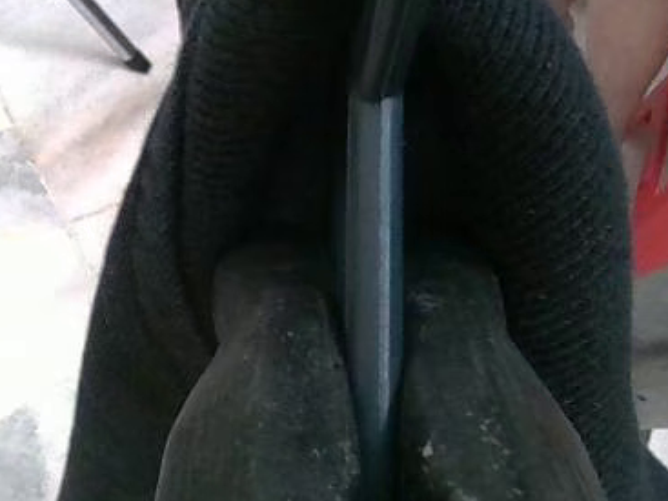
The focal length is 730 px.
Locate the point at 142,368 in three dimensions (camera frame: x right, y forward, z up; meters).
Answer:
(-0.027, 0.104, -0.017)

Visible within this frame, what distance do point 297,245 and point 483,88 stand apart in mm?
28

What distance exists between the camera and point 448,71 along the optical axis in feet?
0.25

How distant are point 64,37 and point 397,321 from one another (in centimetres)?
116.6

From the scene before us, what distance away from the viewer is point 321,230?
8.9 cm

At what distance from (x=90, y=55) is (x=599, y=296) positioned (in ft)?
3.68

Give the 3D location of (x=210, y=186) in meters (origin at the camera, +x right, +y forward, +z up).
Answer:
(-0.015, 0.088, 0.008)

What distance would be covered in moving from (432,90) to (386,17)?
14 millimetres

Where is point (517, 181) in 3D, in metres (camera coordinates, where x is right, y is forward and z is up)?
(0.020, 0.082, 0.008)

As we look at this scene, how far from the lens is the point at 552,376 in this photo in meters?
0.09

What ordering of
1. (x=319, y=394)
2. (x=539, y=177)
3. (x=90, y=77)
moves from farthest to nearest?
1. (x=90, y=77)
2. (x=539, y=177)
3. (x=319, y=394)

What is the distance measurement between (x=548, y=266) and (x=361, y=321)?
0.03 metres

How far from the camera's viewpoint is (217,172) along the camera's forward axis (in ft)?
0.28

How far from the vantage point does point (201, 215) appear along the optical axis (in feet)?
0.30

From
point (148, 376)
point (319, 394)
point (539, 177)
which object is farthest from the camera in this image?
point (148, 376)

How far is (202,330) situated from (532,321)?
42mm

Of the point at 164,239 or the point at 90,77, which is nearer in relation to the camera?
the point at 164,239

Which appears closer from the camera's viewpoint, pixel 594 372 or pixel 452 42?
pixel 452 42

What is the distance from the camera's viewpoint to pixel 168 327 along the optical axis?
0.10 meters

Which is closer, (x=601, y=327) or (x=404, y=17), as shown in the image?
(x=404, y=17)

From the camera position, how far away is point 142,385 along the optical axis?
0.11 meters

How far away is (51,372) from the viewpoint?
2.807 feet

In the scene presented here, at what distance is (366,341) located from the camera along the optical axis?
6.7 centimetres
